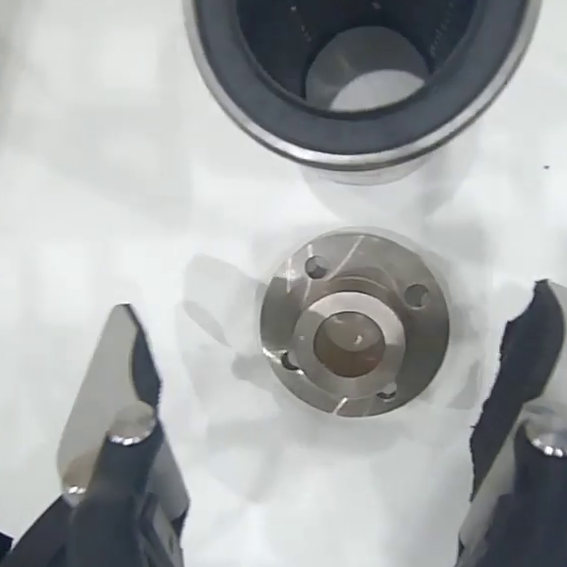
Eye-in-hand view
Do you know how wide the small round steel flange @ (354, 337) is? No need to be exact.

6 centimetres

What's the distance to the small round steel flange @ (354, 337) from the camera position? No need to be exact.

14 centimetres

